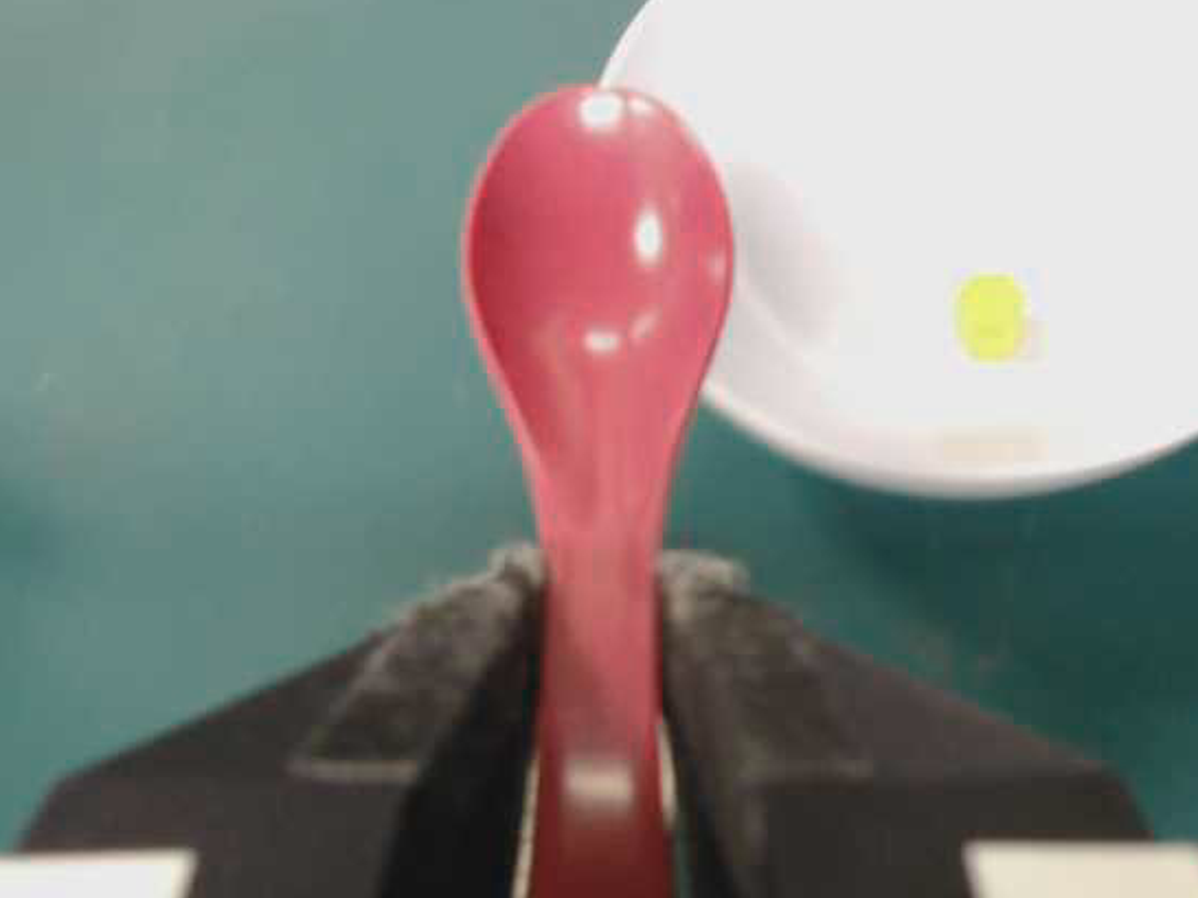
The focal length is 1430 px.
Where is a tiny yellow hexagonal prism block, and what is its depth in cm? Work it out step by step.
Pixel: (990, 317)
Edge pixels: (991, 275), (991, 361)
Size in the image = 361 - 275 = 86 px
Physical size: about 1.9 cm
Distance from the camera = focal length * physical size / size in the image = 1430 * 1.9 / 86 = 31.6 cm
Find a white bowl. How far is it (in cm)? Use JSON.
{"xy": [1155, 119], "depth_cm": 32.7}
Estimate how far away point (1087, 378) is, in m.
0.308
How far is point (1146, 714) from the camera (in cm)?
29.3
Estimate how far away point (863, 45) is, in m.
0.336
